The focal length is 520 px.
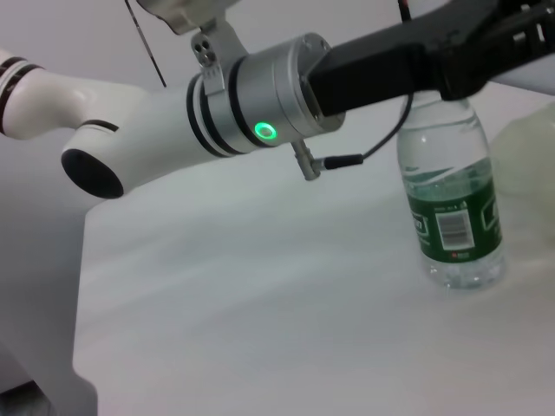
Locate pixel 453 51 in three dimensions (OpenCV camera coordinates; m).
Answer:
(0.085, -0.079, 0.265)

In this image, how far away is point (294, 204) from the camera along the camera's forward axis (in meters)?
0.60

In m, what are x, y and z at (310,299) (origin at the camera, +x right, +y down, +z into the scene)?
(0.022, 0.076, 0.442)

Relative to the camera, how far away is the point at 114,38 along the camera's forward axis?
0.75m

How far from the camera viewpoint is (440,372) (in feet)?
1.10

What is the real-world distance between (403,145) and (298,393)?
7.17 inches

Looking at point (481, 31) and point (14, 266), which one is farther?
point (14, 266)

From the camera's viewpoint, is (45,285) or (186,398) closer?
(186,398)

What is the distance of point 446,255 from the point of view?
1.229 ft

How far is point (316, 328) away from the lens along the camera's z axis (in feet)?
1.34

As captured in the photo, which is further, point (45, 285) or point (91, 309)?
point (45, 285)

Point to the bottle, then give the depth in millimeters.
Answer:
[451, 217], 356 millimeters

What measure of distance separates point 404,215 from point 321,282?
114 millimetres

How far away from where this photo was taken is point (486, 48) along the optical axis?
0.27 meters

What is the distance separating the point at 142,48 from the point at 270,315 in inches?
19.73

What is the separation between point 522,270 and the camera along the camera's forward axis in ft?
1.29

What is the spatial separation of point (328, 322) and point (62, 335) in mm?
616

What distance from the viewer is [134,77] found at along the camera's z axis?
2.569 feet
